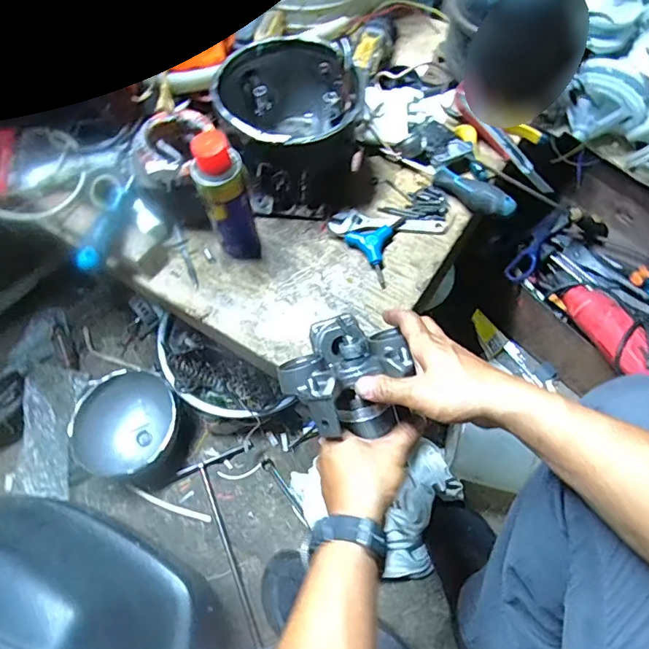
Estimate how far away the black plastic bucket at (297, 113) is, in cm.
62.0
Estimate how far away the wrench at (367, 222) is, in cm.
62.2
